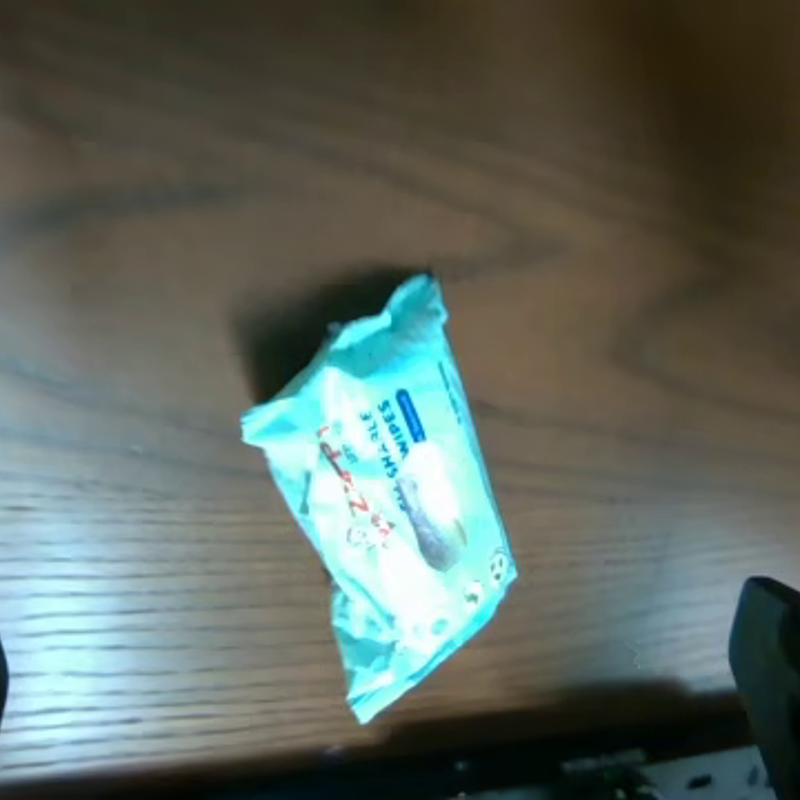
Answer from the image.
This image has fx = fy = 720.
Work out how far left or right the teal wipes packet located at (363, 434) is from the claw. right 3mm
How far to go forward till I'm level with the teal wipes packet located at (363, 434)? 111mm
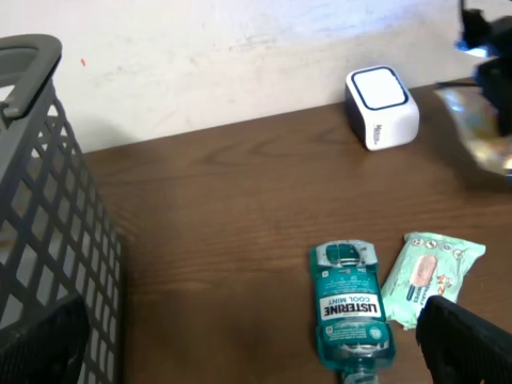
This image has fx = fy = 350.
Work out how far left or right the teal wipes packet located at (437, 256) is from the claw. right 203mm
How far to go forward till I'm level with the teal wipes packet located at (437, 256)? 234mm
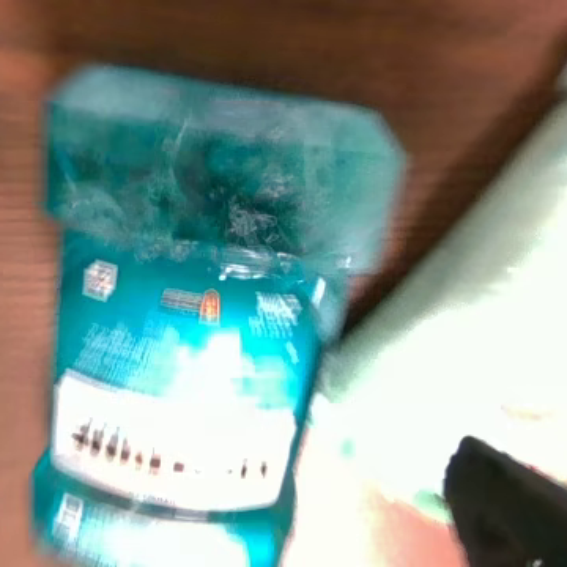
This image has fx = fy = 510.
Work out how far left or right the teal package located at (189, 329) is from the claw. left 3mm
How far to go forward till I'm level with the teal package located at (189, 329)? 25mm
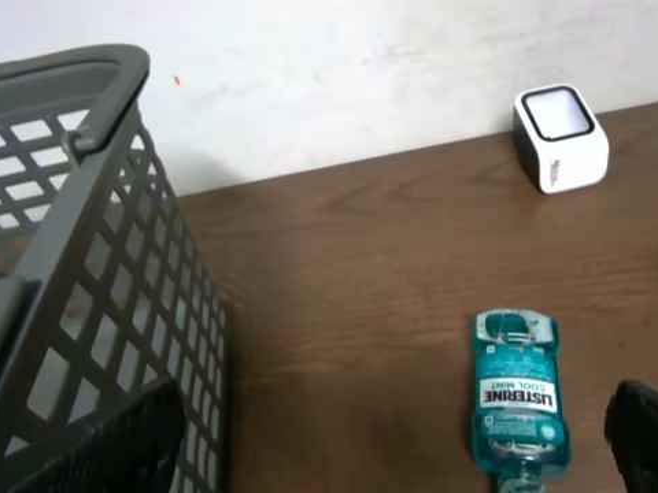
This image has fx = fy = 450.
Work out how far left or right the blue-green bottle located at (520, 440) is from the claw. right 93mm
How far to go forward till I'm level with the blue-green bottle located at (520, 440)? 153mm
